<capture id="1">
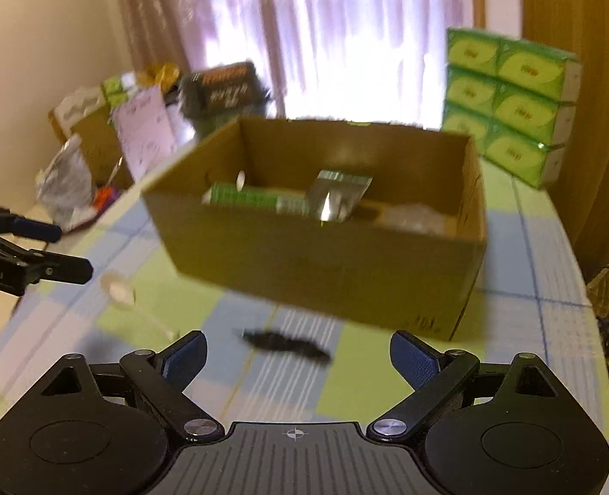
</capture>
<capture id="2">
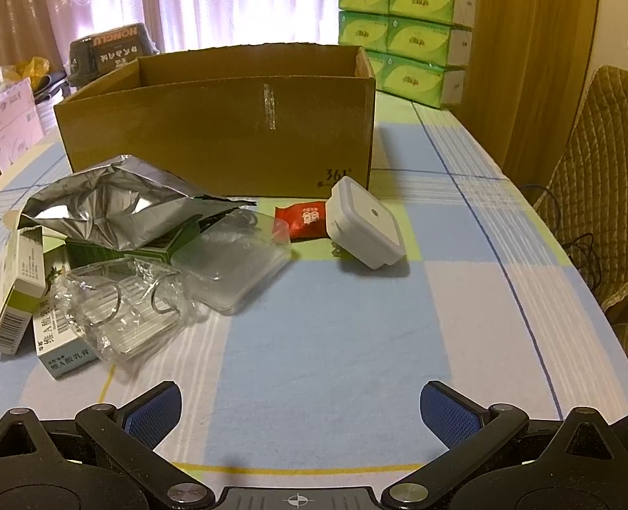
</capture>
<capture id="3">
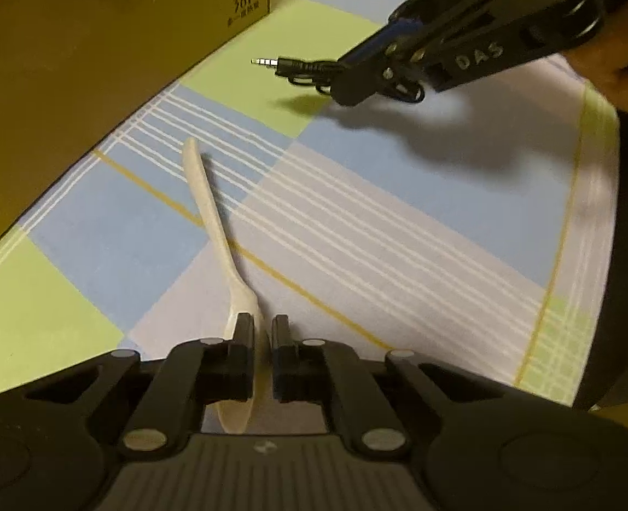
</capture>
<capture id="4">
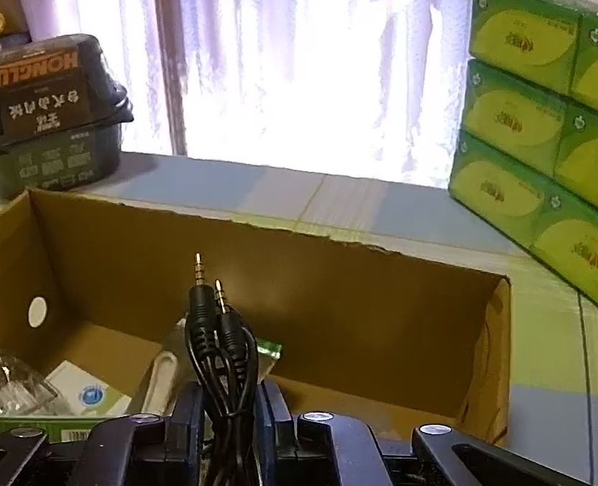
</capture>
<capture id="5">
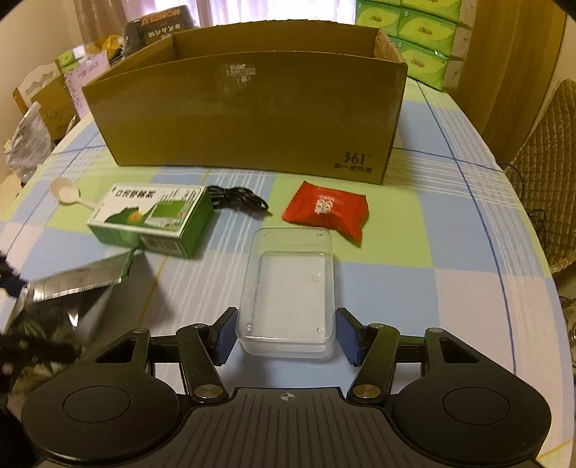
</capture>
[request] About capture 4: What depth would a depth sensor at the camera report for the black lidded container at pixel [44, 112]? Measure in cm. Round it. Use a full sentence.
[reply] In camera coordinates, the black lidded container at pixel [44, 112] has a depth of 52 cm.
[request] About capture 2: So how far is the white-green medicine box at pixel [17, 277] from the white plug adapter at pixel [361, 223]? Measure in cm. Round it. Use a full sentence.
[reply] The white-green medicine box at pixel [17, 277] and the white plug adapter at pixel [361, 223] sit about 24 cm from each other.
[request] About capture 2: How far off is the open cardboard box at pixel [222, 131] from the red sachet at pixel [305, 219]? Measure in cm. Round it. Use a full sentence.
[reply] The vector from the red sachet at pixel [305, 219] to the open cardboard box at pixel [222, 131] has a length of 12 cm.
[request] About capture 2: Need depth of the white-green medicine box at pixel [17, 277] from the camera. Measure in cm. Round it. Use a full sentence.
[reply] The distance between the lens and the white-green medicine box at pixel [17, 277] is 19 cm.
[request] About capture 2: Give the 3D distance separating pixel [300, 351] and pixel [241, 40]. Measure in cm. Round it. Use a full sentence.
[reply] As the crow flies, pixel [300, 351] to pixel [241, 40] is 150 cm.
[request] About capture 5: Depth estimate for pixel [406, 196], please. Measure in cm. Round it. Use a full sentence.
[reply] Seen from the camera, pixel [406, 196] lies at a depth of 24 cm.
